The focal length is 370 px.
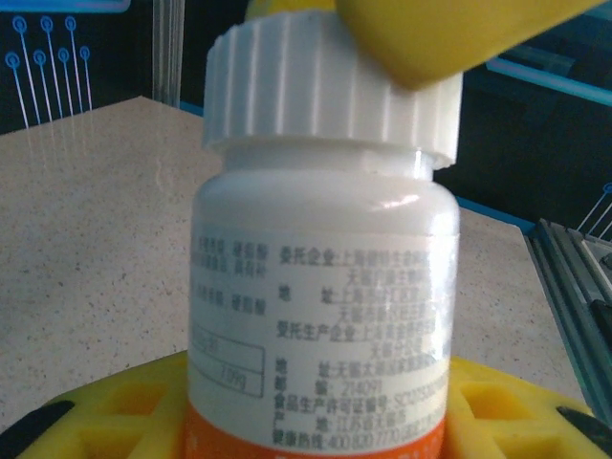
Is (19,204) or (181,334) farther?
(19,204)

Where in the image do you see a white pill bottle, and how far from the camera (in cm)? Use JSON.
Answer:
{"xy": [325, 287], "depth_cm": 4.7}

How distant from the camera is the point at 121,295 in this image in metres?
0.307

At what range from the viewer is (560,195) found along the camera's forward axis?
1.991 ft

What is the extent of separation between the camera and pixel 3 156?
0.431 metres

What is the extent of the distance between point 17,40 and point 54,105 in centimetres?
9.4

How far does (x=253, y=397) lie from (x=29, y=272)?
339 mm

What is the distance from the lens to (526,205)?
2.071ft

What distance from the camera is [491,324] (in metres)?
0.384

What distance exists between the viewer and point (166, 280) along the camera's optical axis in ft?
1.092

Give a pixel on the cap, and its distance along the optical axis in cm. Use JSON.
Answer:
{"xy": [325, 86], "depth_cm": 4.7}

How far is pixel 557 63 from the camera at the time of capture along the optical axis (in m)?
0.528

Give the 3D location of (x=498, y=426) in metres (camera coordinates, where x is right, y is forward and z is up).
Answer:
(0.029, 0.056, -0.030)

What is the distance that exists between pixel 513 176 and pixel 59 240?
0.644 m

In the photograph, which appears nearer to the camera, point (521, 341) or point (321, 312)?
point (321, 312)

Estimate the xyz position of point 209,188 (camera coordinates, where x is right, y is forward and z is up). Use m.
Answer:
(-0.014, 0.056, 0.006)

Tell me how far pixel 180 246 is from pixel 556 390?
37.5 cm

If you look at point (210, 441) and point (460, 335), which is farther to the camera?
point (460, 335)

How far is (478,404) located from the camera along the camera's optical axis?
0.221 feet
